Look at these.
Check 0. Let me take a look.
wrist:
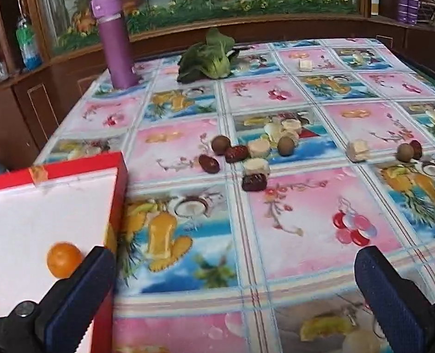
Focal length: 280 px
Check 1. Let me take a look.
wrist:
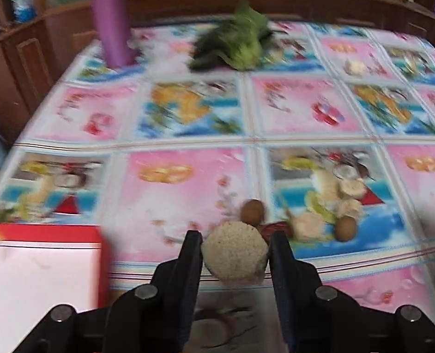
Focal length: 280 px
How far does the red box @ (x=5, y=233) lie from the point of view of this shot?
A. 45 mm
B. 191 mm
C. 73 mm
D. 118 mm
B
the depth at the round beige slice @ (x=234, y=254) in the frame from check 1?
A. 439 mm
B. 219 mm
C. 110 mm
C
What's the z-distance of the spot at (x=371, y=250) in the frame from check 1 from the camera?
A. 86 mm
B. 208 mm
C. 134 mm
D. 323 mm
B
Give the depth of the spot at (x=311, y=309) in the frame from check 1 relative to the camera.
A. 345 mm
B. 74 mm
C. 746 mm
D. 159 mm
B
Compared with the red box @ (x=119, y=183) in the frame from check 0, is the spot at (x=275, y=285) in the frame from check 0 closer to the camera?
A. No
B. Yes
B
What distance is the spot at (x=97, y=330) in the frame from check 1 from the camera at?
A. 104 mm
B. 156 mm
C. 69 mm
C
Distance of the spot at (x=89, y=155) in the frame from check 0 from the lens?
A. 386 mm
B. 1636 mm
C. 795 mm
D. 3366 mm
A
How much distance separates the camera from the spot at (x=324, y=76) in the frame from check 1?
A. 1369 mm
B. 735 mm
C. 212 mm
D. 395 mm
D
